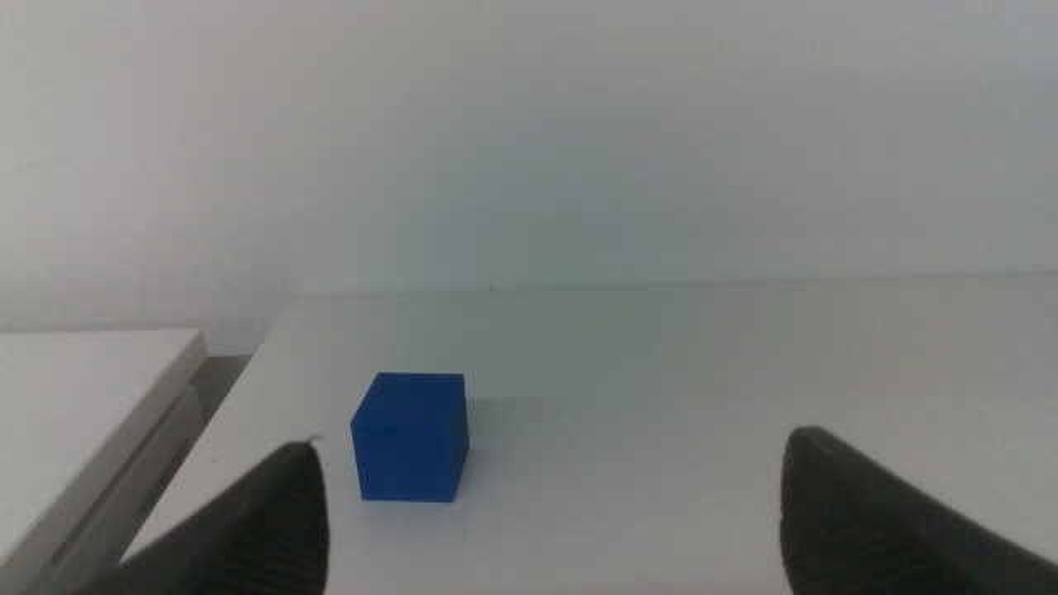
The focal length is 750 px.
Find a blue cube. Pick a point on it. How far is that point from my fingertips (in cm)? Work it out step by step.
Where the fingertips would meet: at (560, 481), depth ≈ 11.9 cm
Blue cube: at (410, 433), depth ≈ 38.4 cm
Ahead = object depth - fingertip depth = 38.4 - 11.9 = 26.5 cm
Right of the fingertips ≈ -6.9 cm
Down from the fingertips ≈ 4.0 cm
Straight-line distance = √(ahead² + right² + down²) = √(26.5² + (-6.9)² + 4.0²) = 27.7 cm
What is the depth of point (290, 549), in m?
0.102
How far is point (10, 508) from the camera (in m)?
0.410
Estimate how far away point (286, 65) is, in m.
0.564
